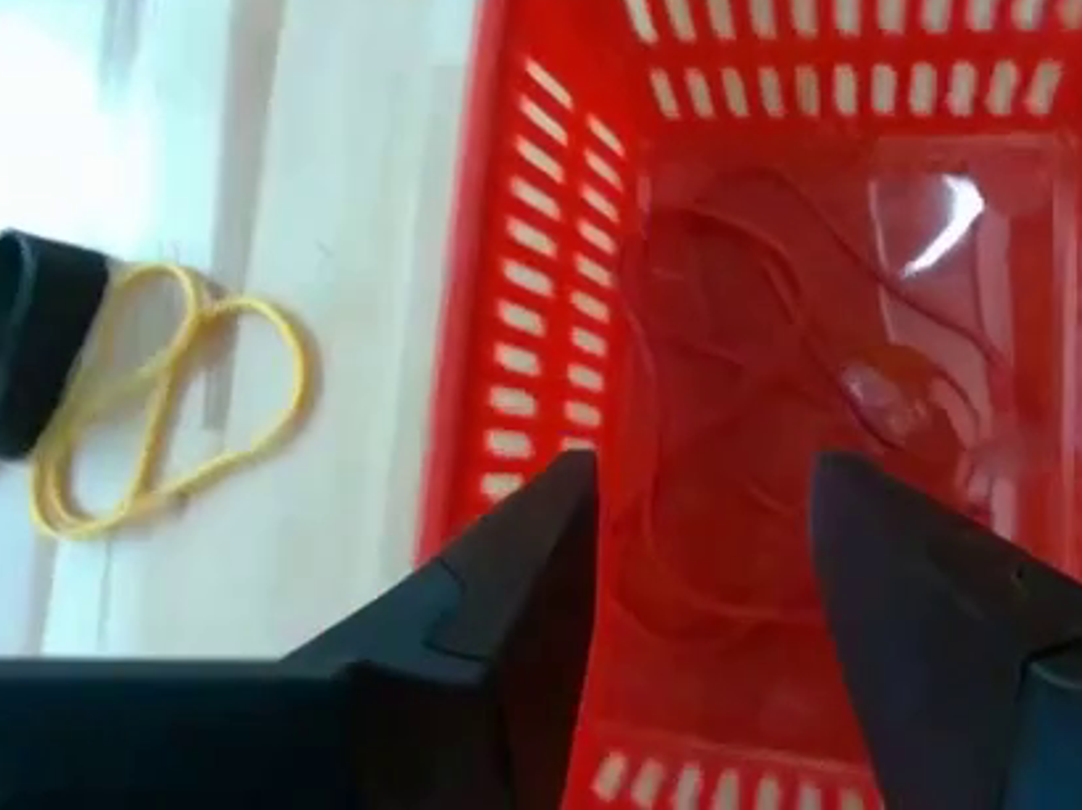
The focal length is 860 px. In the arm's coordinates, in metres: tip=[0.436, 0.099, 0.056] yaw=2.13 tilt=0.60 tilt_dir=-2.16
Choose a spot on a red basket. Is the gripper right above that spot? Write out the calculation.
Red basket: at (1019, 43)
Where the gripper would land: (774, 498)
Error right in the picture ~ 0.046 m
Error up in the picture ~ 0.074 m
Picture right, in the arm's axes = (cos(yaw), sin(yaw)) = (cos(2.13), sin(2.13)) = (-0.531, 0.848)
Picture up, in the arm's axes = (-sin(yaw), cos(yaw)) = (-0.848, -0.531)
Move = error right * picture right + error up * picture up = 0.046 * (-0.531, 0.848) + 0.074 * (-0.848, -0.531) = (-0.087, 0.000) m
Goal = tip + move = (0.436, 0.099) + (-0.087, 0.000) = (0.349, 0.099) m
Length of the move = sqrt((-0.087)**2 + 0.000**2) = 0.087 m
Lined up (within 0.02 m)? 0.087 >= 0.02, so no
